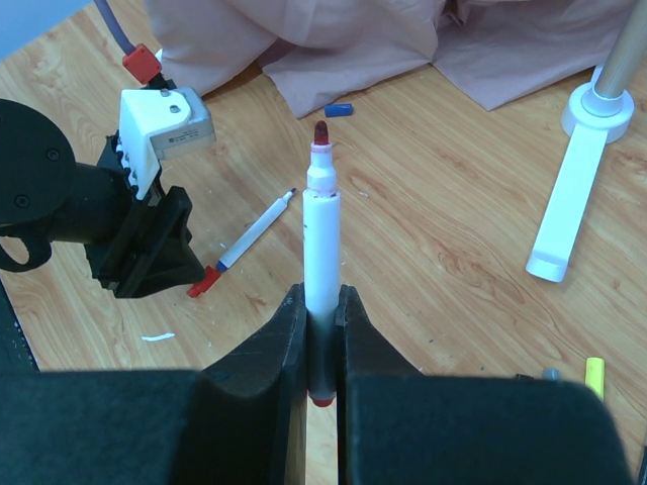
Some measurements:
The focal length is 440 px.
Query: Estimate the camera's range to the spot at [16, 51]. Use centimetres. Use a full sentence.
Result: The range from the camera to the spot at [16, 51] is 67.4 cm.
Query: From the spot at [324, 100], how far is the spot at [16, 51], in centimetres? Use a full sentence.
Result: The direct distance between the spot at [324, 100] and the spot at [16, 51] works out to 51.8 cm.
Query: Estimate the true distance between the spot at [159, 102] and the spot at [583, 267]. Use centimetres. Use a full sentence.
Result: Between the spot at [159, 102] and the spot at [583, 267], the distance is 35.5 cm.
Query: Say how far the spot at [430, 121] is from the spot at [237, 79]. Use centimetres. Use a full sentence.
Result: The distance separating the spot at [430, 121] and the spot at [237, 79] is roughly 25.1 cm.
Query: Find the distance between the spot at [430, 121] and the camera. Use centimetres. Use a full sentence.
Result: The estimated depth of the spot at [430, 121] from the camera is 45.7 cm.
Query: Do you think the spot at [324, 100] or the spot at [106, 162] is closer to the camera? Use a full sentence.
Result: Between the spot at [324, 100] and the spot at [106, 162], the one closer to the camera is the spot at [106, 162].
